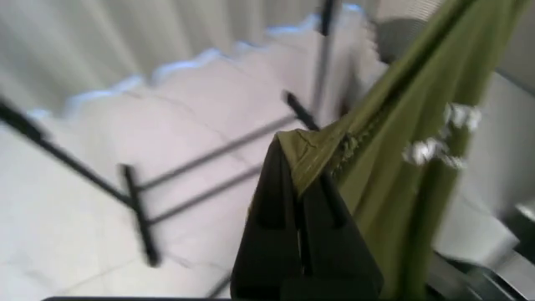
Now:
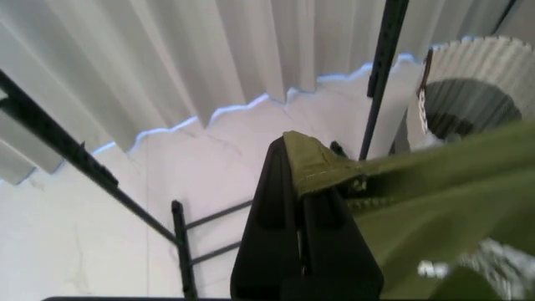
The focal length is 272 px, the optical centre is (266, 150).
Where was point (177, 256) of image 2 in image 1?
[134, 219]
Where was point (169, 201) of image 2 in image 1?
[118, 165]
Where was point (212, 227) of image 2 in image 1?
[169, 187]
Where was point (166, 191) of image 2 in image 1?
[113, 154]
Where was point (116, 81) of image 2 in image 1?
[34, 33]
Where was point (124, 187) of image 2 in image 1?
hidden
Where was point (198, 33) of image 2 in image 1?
out of view
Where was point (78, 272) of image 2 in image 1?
[17, 252]
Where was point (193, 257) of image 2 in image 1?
[151, 217]
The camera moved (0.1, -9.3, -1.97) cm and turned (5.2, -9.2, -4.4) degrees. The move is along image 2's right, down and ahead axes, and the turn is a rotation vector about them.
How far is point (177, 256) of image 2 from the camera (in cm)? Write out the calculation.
Same point in image 1: (134, 219)
Lens distortion: small
With the camera's turn undone = (134, 219) rotated by (-5.2, 9.2, 4.4) degrees = (176, 232)
Parallax in y = 232 − 256 = -24 px
Pixels from centre = 232 − 150 = 82 px
Depth = (focal length × move down − pixels from centre × move ahead) ÷ parallax = (272 × (-9.3) − 82 × (-1.97)) ÷ (-24) = (-2529.6 − (-161.54)) ÷ (-24) = -2368.06 ÷ (-24) = 98.7 cm
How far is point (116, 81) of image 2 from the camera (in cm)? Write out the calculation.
Same point in image 1: (34, 33)
Lens distortion: small
With the camera's turn undone = (34, 33) rotated by (-5.2, 9.2, 4.4) degrees = (114, 58)
Parallax in y = 58 − 81 = -23 px
Pixels from centre = 58 − 150 = -92 px
Depth = (focal length × move down − pixels from centre × move ahead) ÷ parallax = (272 × (-9.3) − (-92) × (-1.97)) ÷ (-23) = (-2529.6 − 181.24) ÷ (-23) = -2710.84 ÷ (-23) = 117.9 cm
